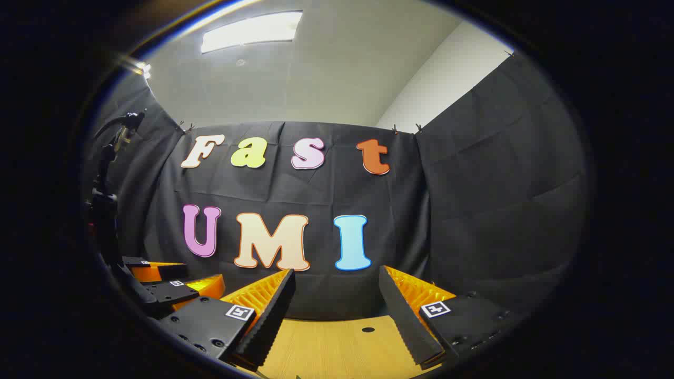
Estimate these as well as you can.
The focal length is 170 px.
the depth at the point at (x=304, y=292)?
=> 628 millimeters
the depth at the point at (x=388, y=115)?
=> 2047 millimeters
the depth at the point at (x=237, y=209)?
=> 741 millimeters
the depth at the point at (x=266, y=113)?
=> 2250 millimeters
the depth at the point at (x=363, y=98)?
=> 2000 millimeters
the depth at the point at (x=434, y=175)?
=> 858 millimeters
